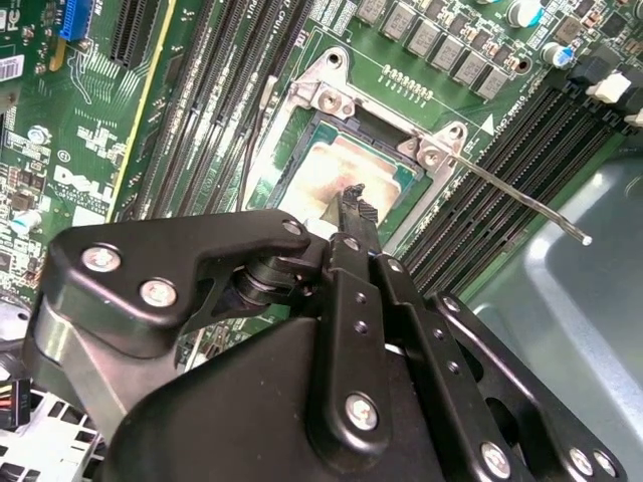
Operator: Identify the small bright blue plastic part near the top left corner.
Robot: It is a blue connector on the circuit board.
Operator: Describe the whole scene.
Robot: A black robotic gripper with silver screws reaches over a green computer motherboard. Its tip is at a processor sitting in an open metal socket frame, with rows of long dark memory slots on either side. A smooth grey metal surface is visible at the right.
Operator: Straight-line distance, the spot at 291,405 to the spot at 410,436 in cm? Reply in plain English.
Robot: It comes to 2.4 centimetres.
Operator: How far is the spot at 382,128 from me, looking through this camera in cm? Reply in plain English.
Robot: I'd say 15.8 centimetres.
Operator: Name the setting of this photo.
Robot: Inside an open computer, above its motherboard.
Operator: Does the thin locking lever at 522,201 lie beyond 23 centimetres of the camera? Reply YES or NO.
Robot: NO
